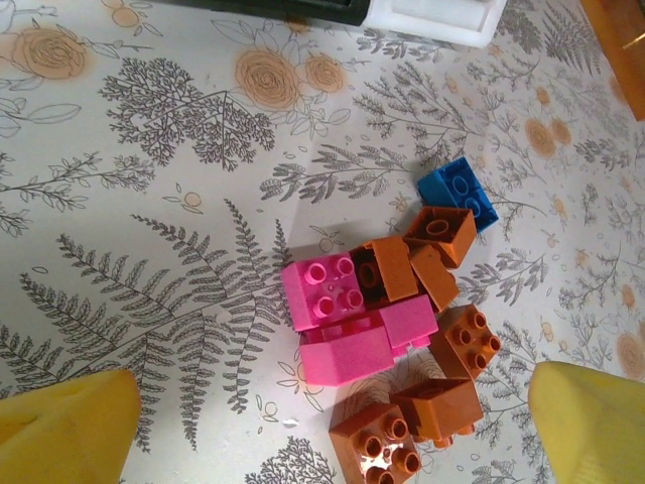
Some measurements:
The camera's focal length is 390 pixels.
Which direction on screen, down or up, brings the orange-brown brick at (373,443) to the blue brick at (450,186)?
(A) down
(B) up
Answer:
(B)
is the claw on the left of the orange-brown brick at (373,443)?
(A) No
(B) Yes
Answer:
(B)
Is the blue brick at (450,186) found to the left or right of the magenta-pink lego at (320,286) in this wrist-cam image?
(A) left
(B) right
Answer:
(B)
